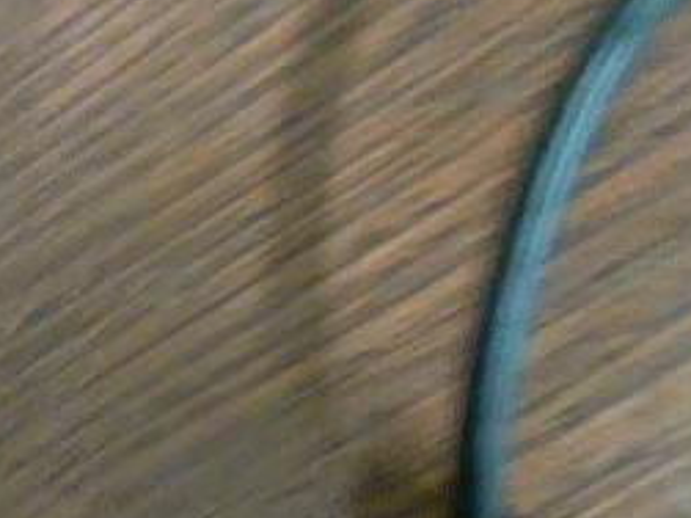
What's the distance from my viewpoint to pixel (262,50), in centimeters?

Roughly 10.0 cm from the viewpoint.

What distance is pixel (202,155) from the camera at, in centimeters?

Somewhere near 10.2 cm.

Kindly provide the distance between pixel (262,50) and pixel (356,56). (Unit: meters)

Approximately 0.010 m.

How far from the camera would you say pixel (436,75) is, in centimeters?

Its depth is about 9.6 cm.

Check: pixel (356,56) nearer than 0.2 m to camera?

yes

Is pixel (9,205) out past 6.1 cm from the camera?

yes

